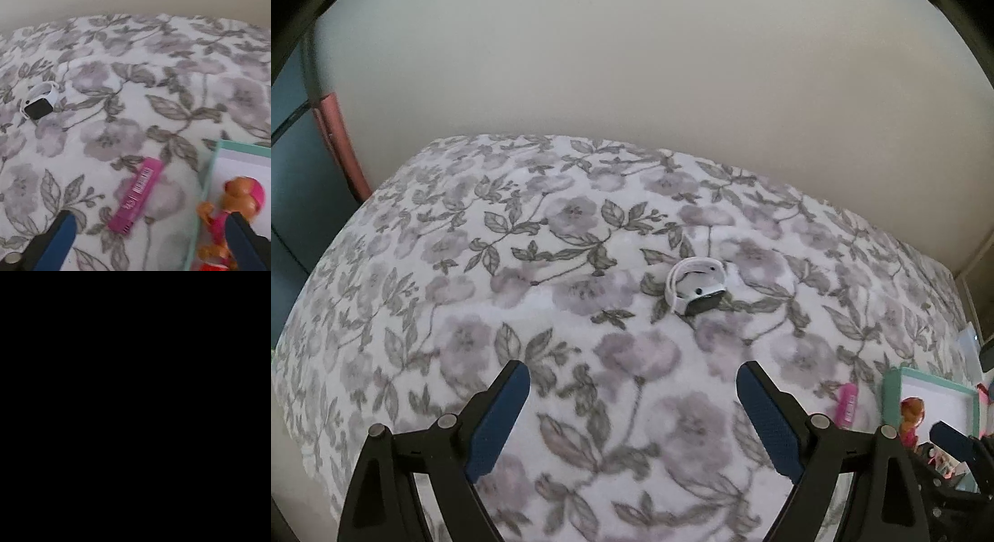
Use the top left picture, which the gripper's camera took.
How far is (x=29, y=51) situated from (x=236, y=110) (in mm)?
415

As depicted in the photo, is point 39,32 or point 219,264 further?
point 39,32

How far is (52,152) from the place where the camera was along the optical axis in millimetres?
261

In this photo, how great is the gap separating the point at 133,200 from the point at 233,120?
5.64 inches

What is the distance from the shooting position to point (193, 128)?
0.790ft

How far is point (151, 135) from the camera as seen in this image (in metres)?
0.246

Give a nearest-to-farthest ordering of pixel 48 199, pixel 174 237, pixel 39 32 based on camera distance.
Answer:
pixel 174 237
pixel 48 199
pixel 39 32

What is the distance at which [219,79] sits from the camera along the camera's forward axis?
0.845 ft

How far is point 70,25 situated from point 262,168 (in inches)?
18.05

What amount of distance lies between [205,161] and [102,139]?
11.8 centimetres

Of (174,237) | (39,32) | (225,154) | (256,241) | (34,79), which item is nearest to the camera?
(256,241)

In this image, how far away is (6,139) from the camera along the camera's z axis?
29.0 cm

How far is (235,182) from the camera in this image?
0.519 feet

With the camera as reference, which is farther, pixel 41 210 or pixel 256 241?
pixel 41 210

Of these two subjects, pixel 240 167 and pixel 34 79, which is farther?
pixel 34 79

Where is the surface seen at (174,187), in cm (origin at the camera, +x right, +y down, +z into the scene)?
(3.8, 5.0, 21.1)

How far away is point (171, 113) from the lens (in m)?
0.256

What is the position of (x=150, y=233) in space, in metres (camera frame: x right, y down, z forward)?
(0.014, 0.091, 0.191)

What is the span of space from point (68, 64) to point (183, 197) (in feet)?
0.900

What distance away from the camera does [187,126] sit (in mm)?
244

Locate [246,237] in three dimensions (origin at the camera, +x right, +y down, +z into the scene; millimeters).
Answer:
(47, 43, 79)

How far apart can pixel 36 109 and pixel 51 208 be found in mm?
137

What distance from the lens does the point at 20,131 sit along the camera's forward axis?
0.293 metres
